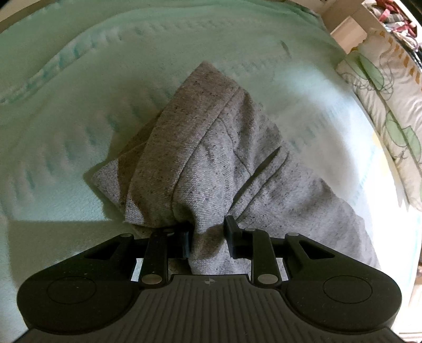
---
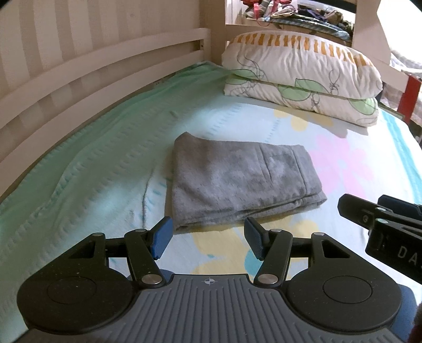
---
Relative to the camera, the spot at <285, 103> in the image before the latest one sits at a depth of 266 mm.
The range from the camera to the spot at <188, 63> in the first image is 219 mm.
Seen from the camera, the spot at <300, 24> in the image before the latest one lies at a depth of 533 mm.
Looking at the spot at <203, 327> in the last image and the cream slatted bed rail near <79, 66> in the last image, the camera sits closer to the spot at <203, 327> in the last image.
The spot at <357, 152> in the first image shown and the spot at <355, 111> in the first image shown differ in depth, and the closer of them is the spot at <357, 152> in the first image shown.
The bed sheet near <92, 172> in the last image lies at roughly 403 mm from the camera.
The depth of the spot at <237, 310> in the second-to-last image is 46 mm.
